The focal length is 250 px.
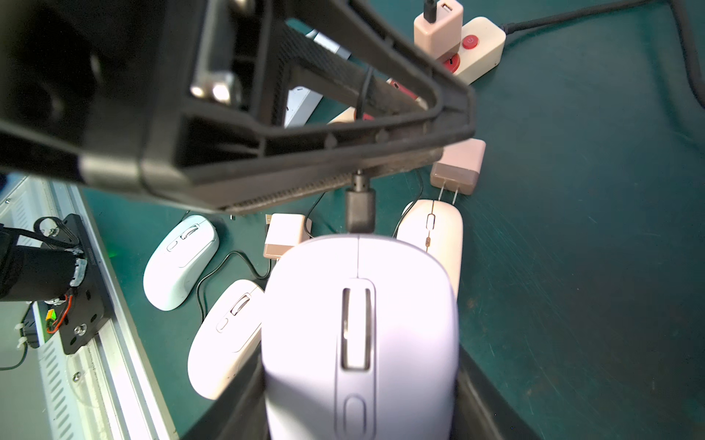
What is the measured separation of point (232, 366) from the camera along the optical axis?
231 millimetres

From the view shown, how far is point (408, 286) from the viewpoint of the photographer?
0.072 metres

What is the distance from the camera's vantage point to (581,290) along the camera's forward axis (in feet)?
0.650

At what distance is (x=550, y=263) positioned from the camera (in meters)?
0.209

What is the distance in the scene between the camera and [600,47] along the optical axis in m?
0.253

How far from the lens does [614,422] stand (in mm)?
172

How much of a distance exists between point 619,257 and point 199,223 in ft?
1.356

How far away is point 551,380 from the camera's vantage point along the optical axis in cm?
18.7

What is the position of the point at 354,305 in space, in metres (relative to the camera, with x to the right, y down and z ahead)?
(0.001, 0.025, 0.069)

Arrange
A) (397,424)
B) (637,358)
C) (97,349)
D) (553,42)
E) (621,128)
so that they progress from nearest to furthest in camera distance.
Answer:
1. (397,424)
2. (637,358)
3. (621,128)
4. (553,42)
5. (97,349)

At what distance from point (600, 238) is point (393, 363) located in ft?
0.791

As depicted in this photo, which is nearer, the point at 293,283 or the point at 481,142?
the point at 293,283

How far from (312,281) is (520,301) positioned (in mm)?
210

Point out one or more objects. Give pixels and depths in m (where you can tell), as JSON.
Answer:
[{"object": "black plug", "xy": [360, 211]}, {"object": "pink charger", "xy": [439, 19], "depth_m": 0.222}, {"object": "lilac mouse", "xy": [358, 336], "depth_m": 0.067}, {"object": "cream power strip", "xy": [486, 34], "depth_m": 0.256}, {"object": "cord", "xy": [365, 90]}, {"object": "green counter", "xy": [572, 228], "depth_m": 0.213}]

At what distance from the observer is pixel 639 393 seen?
0.567 ft

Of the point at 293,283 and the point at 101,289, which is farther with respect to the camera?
the point at 101,289

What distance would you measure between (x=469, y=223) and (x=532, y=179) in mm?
70

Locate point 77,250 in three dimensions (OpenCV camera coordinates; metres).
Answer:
(-0.388, 0.054, 0.349)
